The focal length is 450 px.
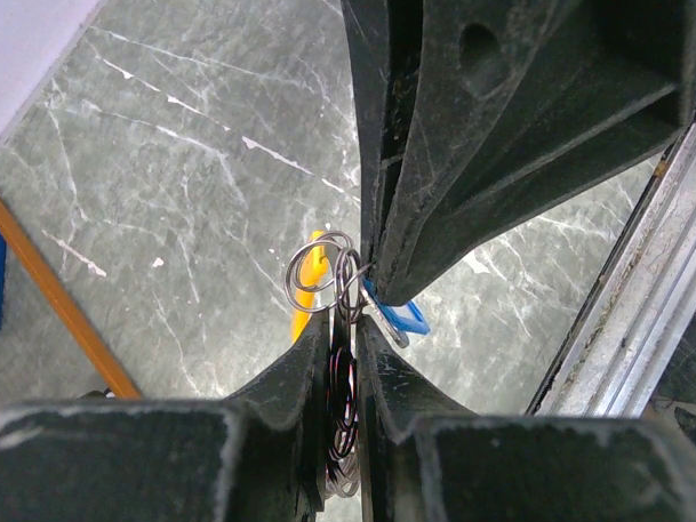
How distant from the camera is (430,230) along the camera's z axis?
3.93 inches

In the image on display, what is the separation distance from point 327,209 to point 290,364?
0.43 m

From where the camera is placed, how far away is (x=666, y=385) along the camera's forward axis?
0.45 meters

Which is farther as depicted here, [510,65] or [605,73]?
[605,73]

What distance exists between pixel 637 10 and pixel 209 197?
511mm

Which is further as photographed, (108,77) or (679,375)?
(108,77)

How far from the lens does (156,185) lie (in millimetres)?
543

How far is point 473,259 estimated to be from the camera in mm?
492

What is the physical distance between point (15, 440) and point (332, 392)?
0.285 ft

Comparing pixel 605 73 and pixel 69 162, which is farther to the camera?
pixel 69 162

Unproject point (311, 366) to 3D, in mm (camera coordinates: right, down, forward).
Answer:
(-8, 22, 95)

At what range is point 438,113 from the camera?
0.229ft

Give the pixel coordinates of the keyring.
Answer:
(322, 274)

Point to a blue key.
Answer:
[405, 319]

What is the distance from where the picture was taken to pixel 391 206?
0.317ft

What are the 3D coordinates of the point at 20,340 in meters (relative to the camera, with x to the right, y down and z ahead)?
(-0.386, 0.094, 0.521)

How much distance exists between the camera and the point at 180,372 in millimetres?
498

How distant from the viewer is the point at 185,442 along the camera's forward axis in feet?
0.11

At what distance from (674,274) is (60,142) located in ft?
2.42
